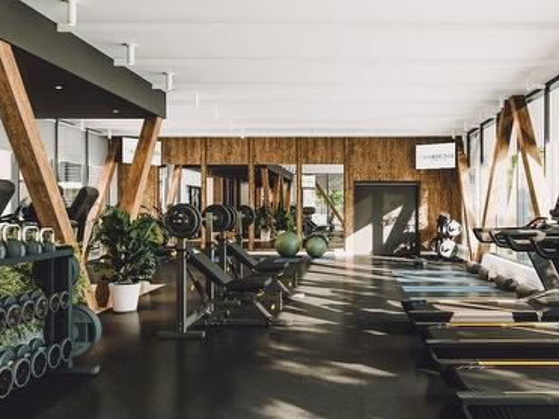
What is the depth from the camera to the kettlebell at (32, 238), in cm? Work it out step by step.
Edges: (29, 225), (34, 255)
Actual span across the view ~ 19.3 cm
Apparent span = sqrt((34 - 29)**2 + (255 - 225)**2) = 30 px
Focal length ~ 610 px
Distance from the camera = focal length * actual span / apparent span = 610 * 19.3 / 30 = 392.4 cm
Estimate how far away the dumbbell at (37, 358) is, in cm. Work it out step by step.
Edges: (38, 338), (38, 378)
Actual span across the view ~ 26.2 cm
Apparent span = 378 - 338 = 40 px
Distance from the camera = focal length * actual span / apparent span = 610 * 26.2 / 40 = 399.6 cm
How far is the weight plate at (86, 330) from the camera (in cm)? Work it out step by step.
Edges: (79, 303), (80, 356)
Actual span across the view ~ 39.1 cm
Apparent span = sqrt((80 - 79)**2 + (356 - 303)**2) = 53 px
Distance from the camera = focal length * actual span / apparent span = 610 * 39.1 / 53 = 450.0 cm
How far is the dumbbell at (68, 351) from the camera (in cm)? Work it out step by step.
Edges: (67, 338), (67, 364)
Actual span across the view ~ 17.7 cm
Apparent span = 364 - 338 = 26 px
Distance from the camera = focal length * actual span / apparent span = 610 * 17.7 / 26 = 415.3 cm
